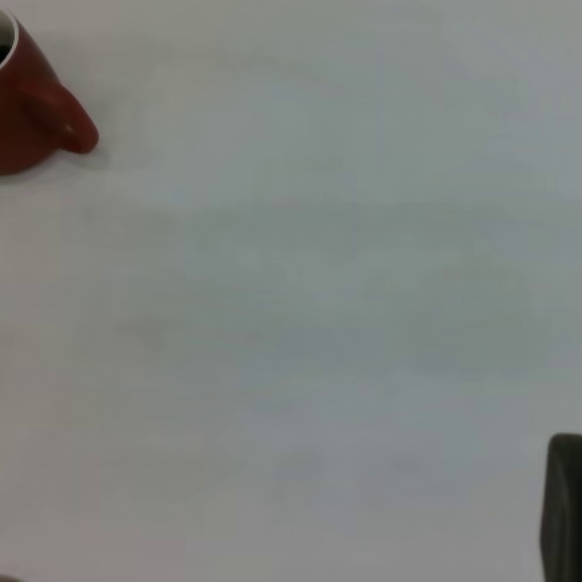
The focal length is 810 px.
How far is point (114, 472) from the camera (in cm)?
47.6
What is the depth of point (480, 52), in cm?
63.3
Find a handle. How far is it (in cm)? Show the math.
Pixel: (76, 137)
Edges: (37, 81), (88, 151)
Size in the image = sqrt((88 - 37)^2 + (151 - 81)^2) = 87 px
Physical size: about 5.8 cm
Depth = focal length * physical size / size in the image = 810 * 5.8 / 87 = 54.0 cm
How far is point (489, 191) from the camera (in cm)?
57.0
